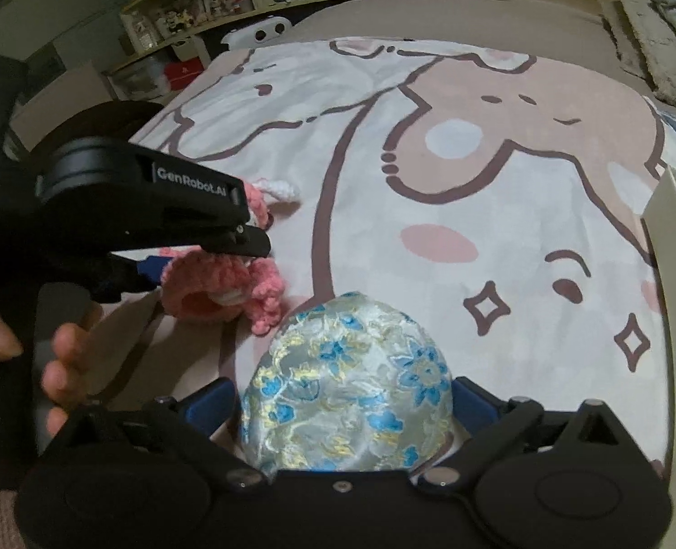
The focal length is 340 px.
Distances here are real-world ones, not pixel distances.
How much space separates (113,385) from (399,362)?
178mm

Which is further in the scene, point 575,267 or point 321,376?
point 575,267

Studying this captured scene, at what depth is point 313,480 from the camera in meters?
0.054

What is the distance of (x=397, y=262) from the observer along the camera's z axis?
195 millimetres

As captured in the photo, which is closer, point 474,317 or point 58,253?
point 58,253

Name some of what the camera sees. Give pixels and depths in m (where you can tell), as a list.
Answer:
- white box (671, 237)
- flowery silk pouch (347, 386): 0.107 m

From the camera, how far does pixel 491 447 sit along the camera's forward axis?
61 mm

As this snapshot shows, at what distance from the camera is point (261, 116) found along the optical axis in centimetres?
33.2

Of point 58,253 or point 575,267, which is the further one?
point 575,267

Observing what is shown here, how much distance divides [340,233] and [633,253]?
0.690 ft

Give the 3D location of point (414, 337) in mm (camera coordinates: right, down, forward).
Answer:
(29, 23, 123)

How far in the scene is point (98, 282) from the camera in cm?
13.2

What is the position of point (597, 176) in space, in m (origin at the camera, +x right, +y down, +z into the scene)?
(0.216, -0.088, 0.213)

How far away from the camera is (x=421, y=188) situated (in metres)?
0.228

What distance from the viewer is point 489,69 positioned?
1.083 feet

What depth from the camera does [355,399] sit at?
0.104m

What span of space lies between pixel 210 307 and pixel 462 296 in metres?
0.140

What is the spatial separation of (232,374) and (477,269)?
15.0 cm
